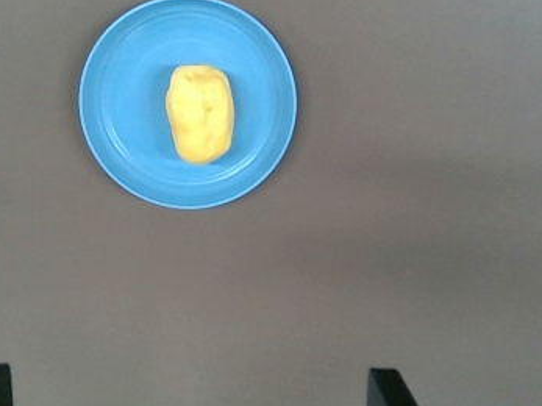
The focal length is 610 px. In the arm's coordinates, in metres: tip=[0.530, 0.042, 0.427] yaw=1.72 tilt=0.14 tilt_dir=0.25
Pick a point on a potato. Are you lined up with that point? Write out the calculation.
Potato: at (197, 100)
Spot straight below the gripper: (212, 120)
Gap right in the image ~ -0.013 m
Gap up in the image ~ 0.017 m
Image right, in the arm's axes = (cos(yaw), sin(yaw)) = (cos(1.72), sin(1.72)) = (-0.149, 0.989)
Image up, in the arm's axes = (-sin(yaw), cos(yaw)) = (-0.989, -0.149)
Move = gap right * image right + gap up * image up = -0.013 * (-0.149, 0.989) + 0.017 * (-0.989, -0.149) = (-0.015, -0.015) m
Target = tip + move = (0.530, 0.042) + (-0.015, -0.015) = (0.515, 0.027) m
Length of the move = sqrt((-0.015)**2 + (-0.015)**2) = 0.021 m
Lined up (within 0.02 m)? 0.021 >= 0.02, so no
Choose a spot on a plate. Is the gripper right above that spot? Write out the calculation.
Plate: at (177, 30)
Spot straight below the gripper: (212, 120)
Gap right in the image ~ -0.031 m
Gap up in the image ~ 0.076 m
Image right, in the arm's axes = (cos(yaw), sin(yaw)) = (cos(1.72), sin(1.72)) = (-0.149, 0.989)
Image up, in the arm's axes = (-sin(yaw), cos(yaw)) = (-0.989, -0.149)
Move = gap right * image right + gap up * image up = -0.031 * (-0.149, 0.989) + 0.076 * (-0.989, -0.149) = (-0.071, -0.042) m
Target = tip + move = (0.530, 0.042) + (-0.071, -0.042) = (0.459, 0.000) m
Length of the move = sqrt((-0.071)**2 + (-0.042)**2) = 0.082 m
Lined up (within 0.02 m)? 0.082 >= 0.02, so no
